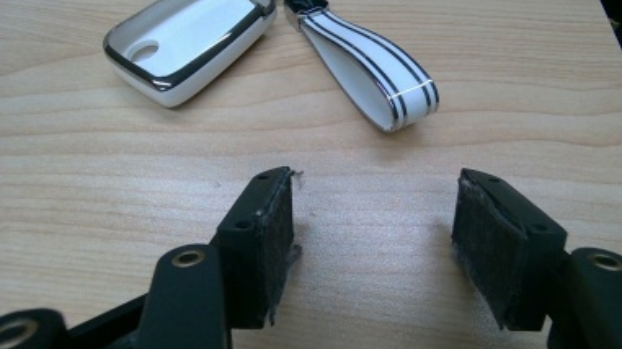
Query: Determine the physical width of the white strap at (387,85). [millimetres] No need to be exact.
Result: 24
Query: The white strap at (387,85) to the white chrome-rimmed key fob at (178,41), how far? [millimetres] No need to be exact.
Result: 81
Query: Estimate the camera's range to the white chrome-rimmed key fob at (178,41). [millimetres] No need to be exact.
Result: 132
